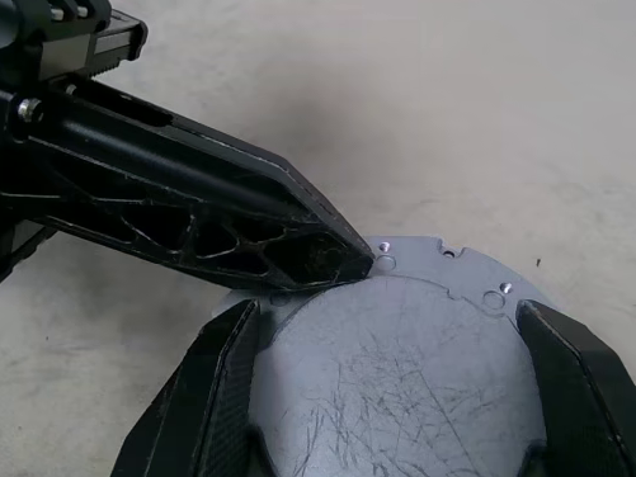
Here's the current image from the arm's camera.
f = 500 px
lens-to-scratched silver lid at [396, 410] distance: 91 mm.
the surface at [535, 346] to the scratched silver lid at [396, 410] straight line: 30 mm.
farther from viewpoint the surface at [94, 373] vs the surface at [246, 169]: The surface at [94, 373].
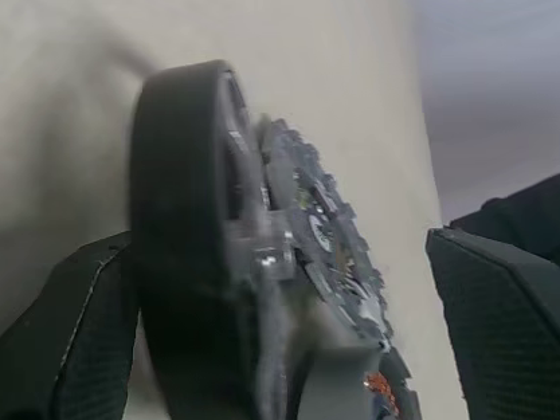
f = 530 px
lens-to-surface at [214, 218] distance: 78 mm.
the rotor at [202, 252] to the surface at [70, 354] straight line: 24 mm.
